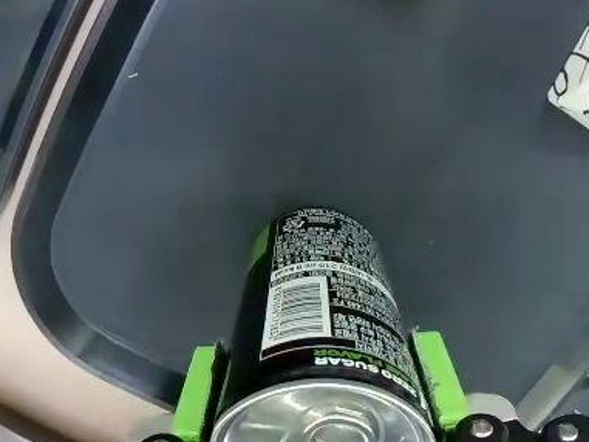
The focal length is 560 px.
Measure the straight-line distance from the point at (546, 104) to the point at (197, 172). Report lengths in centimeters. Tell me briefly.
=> I'd say 14.3 centimetres.
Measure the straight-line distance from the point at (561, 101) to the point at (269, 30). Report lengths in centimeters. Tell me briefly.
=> I'd say 11.6 centimetres.
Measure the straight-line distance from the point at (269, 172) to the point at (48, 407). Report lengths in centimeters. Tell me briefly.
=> I'd say 17.0 centimetres.
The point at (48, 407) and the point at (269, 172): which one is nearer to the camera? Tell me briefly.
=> Pretty sure it's the point at (269, 172).
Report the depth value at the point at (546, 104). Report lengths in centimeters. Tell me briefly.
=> The depth is 20.8 centimetres.
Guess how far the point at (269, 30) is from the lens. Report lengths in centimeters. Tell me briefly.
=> About 19.6 centimetres from the camera.
